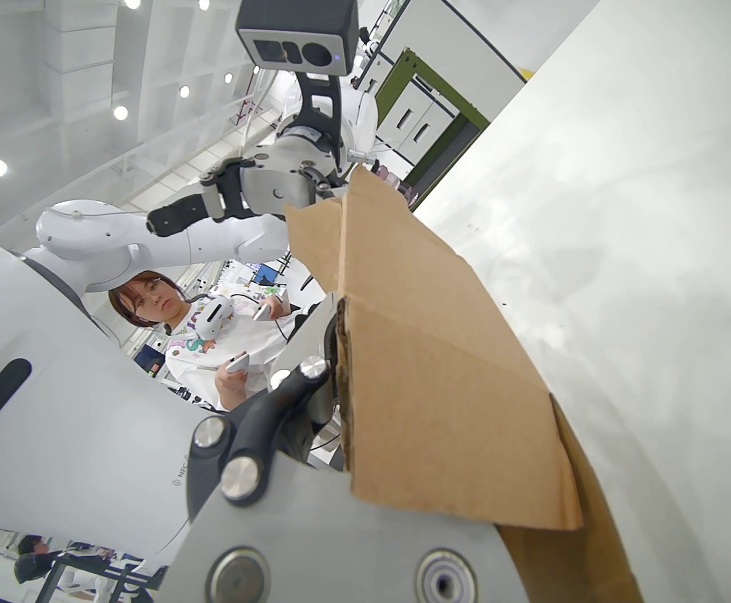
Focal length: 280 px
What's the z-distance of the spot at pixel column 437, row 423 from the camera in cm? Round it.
The spot at pixel column 437, row 423 is at a depth of 6cm.

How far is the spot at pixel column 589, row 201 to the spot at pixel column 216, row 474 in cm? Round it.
Measured point to point, the spot at pixel column 589, row 201 and the spot at pixel column 216, row 474 are 32cm apart.

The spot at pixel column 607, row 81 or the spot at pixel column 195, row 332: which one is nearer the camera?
Out of the spot at pixel column 607, row 81 and the spot at pixel column 195, row 332, closest to the camera is the spot at pixel column 607, row 81.

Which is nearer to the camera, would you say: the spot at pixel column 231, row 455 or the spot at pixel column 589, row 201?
Out of the spot at pixel column 231, row 455 and the spot at pixel column 589, row 201, closest to the camera is the spot at pixel column 231, row 455.

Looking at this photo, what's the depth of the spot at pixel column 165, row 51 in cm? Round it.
Along the camera's viewing axis, the spot at pixel column 165, row 51 is 356cm out.

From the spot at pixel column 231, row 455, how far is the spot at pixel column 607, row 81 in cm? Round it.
The Euclidean distance from the spot at pixel column 231, row 455 to the spot at pixel column 607, row 81 measures 43cm.

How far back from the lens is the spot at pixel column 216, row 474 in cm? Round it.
In this image, the depth of the spot at pixel column 216, row 474 is roughly 6cm.

